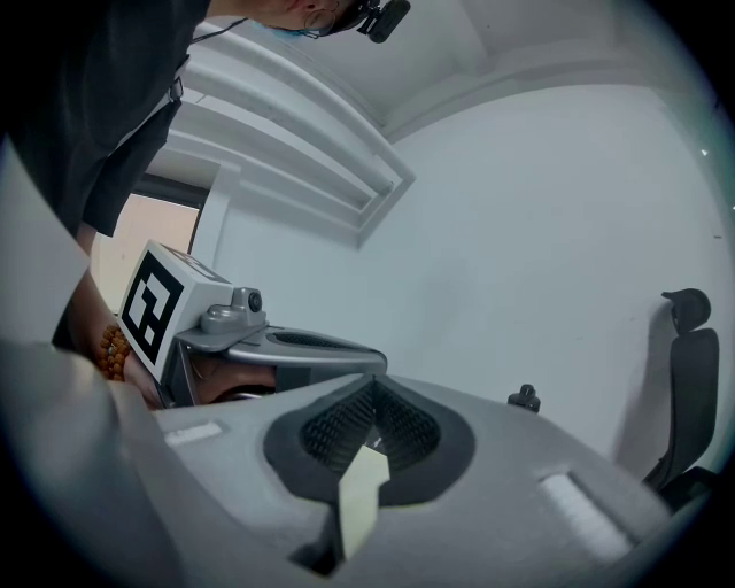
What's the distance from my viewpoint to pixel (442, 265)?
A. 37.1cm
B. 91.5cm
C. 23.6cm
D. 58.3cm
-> B
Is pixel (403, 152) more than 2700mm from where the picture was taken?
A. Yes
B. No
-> B
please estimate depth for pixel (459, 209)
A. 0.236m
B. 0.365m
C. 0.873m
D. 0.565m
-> C
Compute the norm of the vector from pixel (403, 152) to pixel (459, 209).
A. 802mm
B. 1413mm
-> A
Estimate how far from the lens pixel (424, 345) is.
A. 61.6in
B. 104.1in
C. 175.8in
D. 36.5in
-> D
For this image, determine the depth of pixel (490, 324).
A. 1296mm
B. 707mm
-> B
